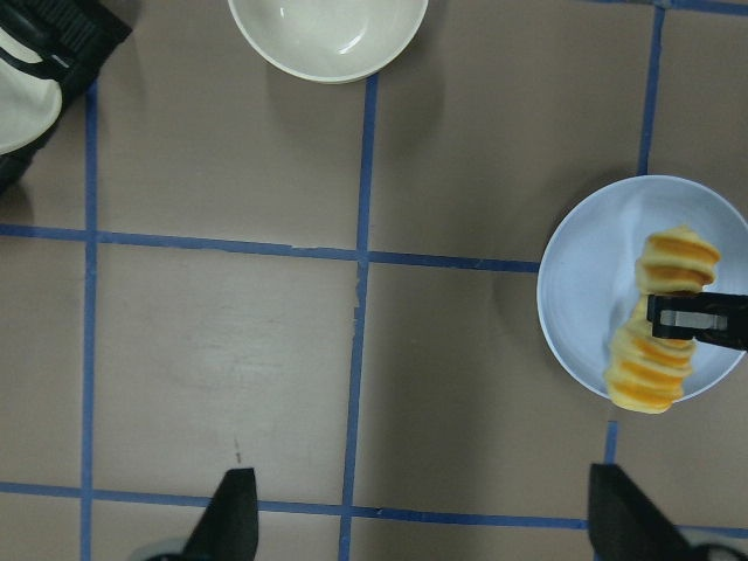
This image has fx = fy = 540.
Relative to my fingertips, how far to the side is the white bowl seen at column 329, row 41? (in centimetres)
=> That's 5.5 cm left.
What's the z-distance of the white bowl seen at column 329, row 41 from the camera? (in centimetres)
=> Looks like 45.3 cm.
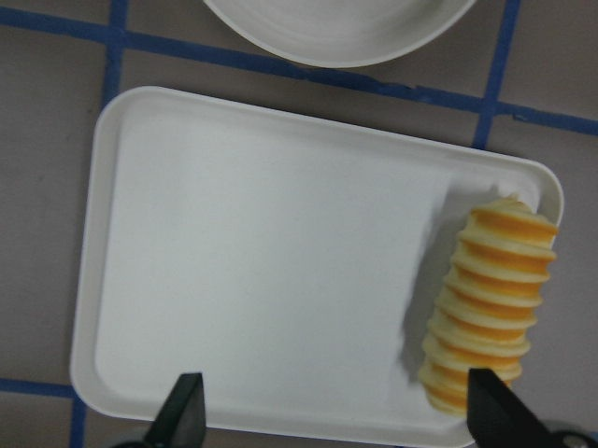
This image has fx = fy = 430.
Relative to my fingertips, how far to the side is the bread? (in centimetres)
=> That's 10.4 cm right.
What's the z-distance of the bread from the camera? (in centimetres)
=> Looks like 26.7 cm.
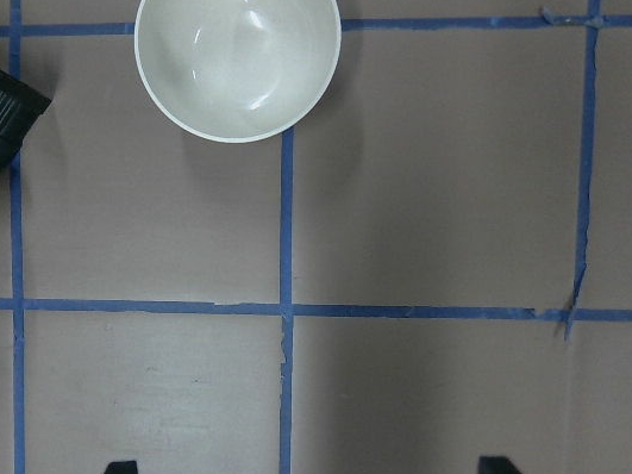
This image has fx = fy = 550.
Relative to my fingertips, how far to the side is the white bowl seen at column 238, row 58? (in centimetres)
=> That's 3.4 cm left.
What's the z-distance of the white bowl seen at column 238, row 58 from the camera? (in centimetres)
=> Looks like 45.5 cm.
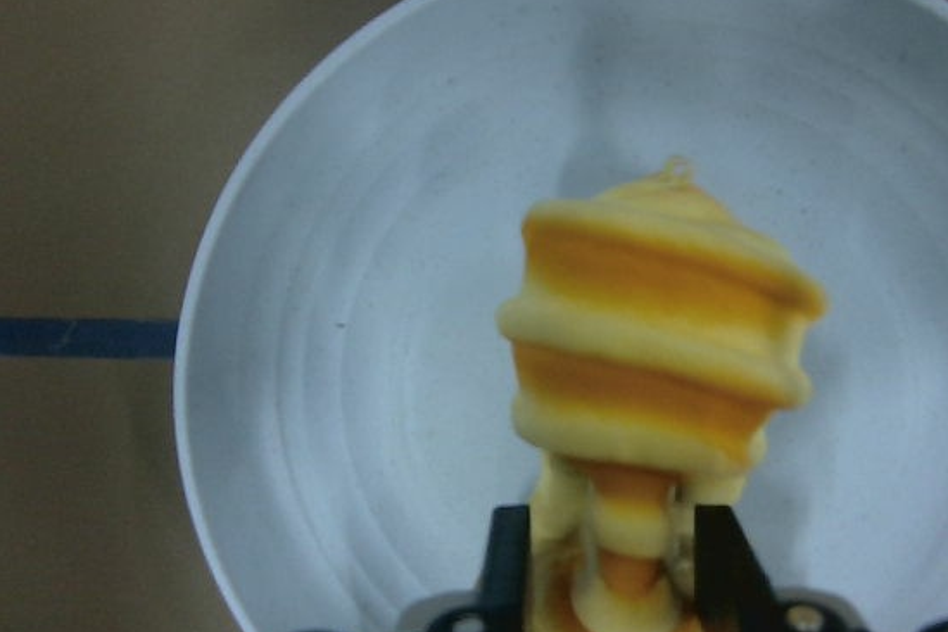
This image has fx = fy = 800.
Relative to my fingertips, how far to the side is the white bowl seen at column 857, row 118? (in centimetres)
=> That's 5.2 cm right.
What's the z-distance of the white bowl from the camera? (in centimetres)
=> Looks like 16.9 cm.
